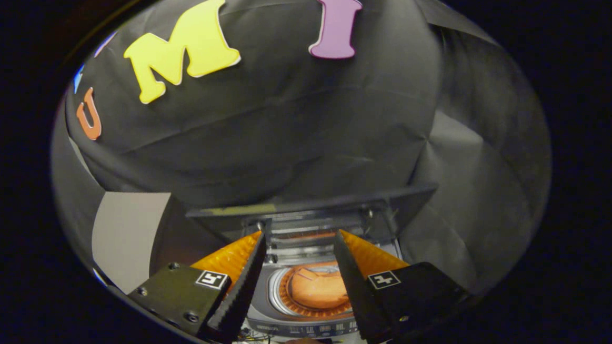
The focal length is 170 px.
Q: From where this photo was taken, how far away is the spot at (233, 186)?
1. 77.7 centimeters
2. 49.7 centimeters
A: 1. 77.7 centimeters
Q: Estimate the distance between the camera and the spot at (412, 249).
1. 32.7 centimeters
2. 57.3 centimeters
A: 2. 57.3 centimeters
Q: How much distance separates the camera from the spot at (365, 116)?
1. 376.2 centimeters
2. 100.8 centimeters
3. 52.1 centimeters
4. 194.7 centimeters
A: 3. 52.1 centimeters
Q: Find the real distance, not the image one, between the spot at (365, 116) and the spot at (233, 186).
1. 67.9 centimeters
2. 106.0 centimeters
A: 1. 67.9 centimeters
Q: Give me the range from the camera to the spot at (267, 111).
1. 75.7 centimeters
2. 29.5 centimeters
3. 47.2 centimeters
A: 3. 47.2 centimeters
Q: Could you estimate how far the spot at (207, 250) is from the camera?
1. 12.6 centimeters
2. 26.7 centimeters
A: 2. 26.7 centimeters
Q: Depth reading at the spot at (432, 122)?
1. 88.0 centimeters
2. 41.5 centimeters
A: 2. 41.5 centimeters
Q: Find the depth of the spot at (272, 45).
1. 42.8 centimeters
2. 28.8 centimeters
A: 2. 28.8 centimeters
